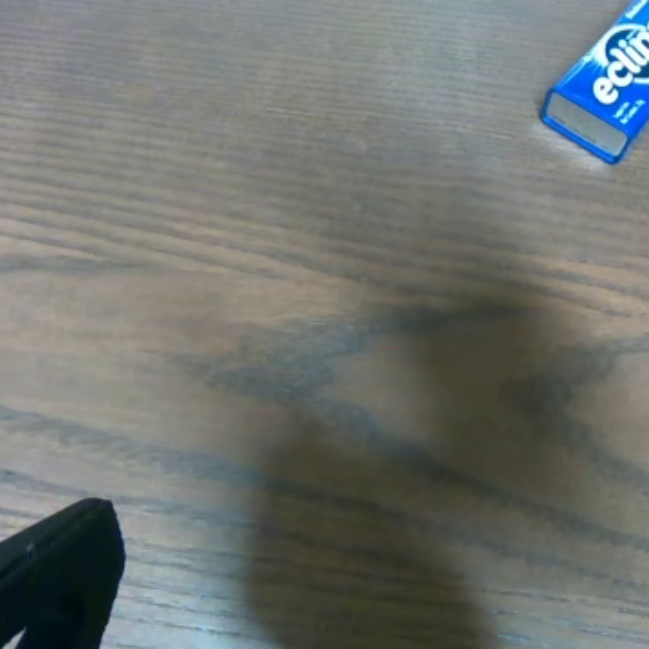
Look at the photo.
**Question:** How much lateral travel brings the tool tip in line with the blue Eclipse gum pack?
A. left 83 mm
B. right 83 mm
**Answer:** B

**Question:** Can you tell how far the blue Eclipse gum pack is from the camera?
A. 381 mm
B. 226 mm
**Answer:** B

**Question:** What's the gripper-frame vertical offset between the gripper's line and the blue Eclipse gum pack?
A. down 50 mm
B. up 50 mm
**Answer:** B

